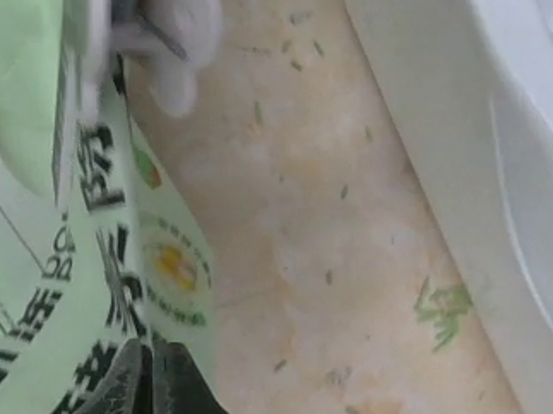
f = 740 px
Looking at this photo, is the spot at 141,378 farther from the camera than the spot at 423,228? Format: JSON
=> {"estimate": false}
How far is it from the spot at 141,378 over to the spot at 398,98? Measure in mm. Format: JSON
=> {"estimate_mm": 204}
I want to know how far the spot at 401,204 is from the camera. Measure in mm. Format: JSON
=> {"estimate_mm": 330}
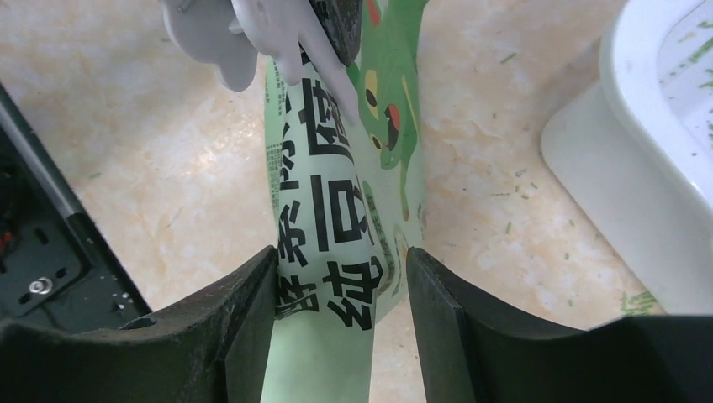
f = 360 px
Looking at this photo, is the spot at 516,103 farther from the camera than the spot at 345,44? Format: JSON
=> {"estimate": true}
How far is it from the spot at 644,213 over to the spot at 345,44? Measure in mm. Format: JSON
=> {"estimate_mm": 197}
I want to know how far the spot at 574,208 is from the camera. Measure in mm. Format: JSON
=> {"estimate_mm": 290}
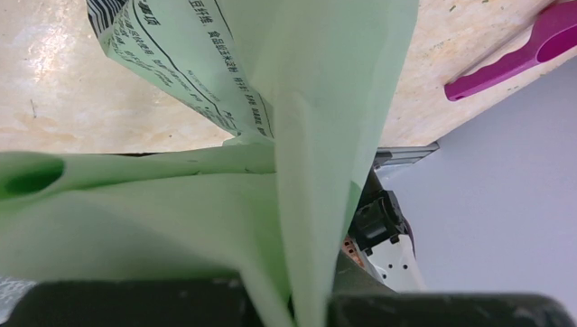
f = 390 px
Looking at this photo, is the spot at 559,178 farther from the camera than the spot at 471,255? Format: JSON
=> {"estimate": false}
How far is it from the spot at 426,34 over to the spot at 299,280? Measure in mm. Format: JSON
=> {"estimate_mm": 347}
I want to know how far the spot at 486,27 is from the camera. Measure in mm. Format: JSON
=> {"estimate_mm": 395}
